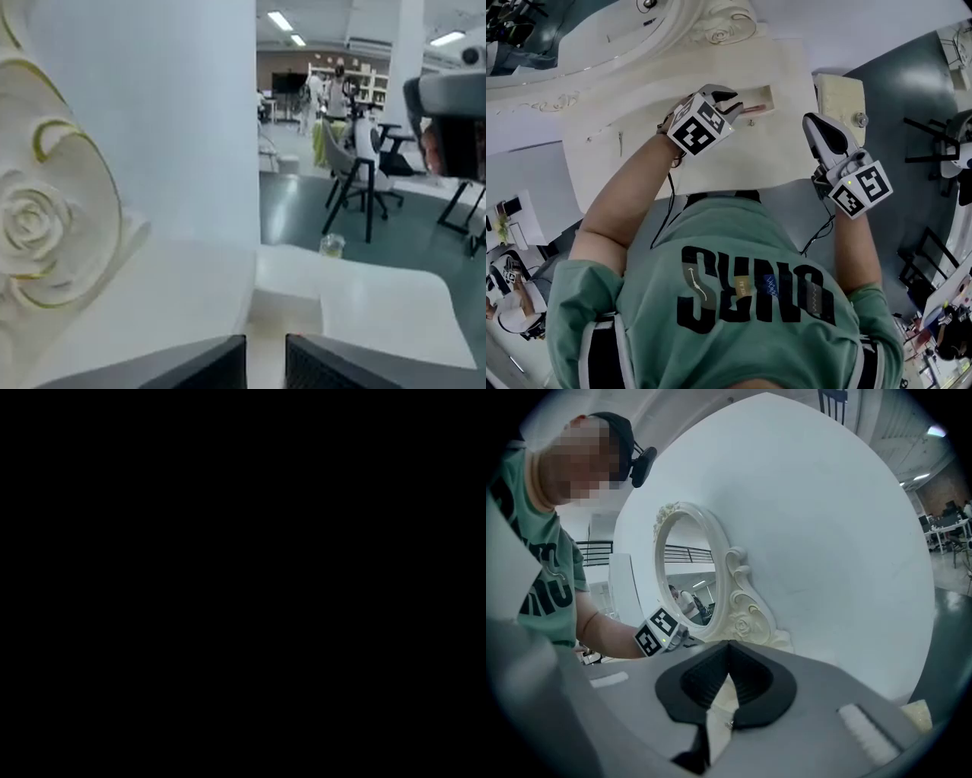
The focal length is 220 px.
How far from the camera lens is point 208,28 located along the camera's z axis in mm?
355

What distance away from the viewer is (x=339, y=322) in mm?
220

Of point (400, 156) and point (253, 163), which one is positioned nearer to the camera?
point (253, 163)

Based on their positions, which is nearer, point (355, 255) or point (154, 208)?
point (154, 208)

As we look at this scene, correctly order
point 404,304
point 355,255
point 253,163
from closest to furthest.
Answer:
point 404,304
point 253,163
point 355,255

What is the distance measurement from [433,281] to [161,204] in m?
0.430

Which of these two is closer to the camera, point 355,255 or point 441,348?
point 441,348

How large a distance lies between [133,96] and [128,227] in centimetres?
14.7

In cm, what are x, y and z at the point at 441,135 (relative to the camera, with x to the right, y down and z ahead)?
(13.8, -4.8, 12.1)

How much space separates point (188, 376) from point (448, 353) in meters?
0.298

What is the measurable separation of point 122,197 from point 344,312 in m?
0.303

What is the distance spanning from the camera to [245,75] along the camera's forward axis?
559 millimetres

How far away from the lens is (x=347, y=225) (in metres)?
1.427

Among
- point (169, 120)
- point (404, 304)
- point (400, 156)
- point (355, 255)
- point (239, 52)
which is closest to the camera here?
point (404, 304)

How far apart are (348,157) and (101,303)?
1.303 metres

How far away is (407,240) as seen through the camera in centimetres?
122.5

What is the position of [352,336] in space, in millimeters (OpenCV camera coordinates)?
(122, 162, 200)

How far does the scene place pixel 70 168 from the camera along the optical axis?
15.3cm

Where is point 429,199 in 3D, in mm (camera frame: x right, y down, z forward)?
(1712, -5, 1629)

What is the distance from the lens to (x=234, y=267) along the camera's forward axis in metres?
0.218

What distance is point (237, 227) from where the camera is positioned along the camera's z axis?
0.643 meters

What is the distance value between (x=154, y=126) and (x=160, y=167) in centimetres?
5.5

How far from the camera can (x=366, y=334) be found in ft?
0.654
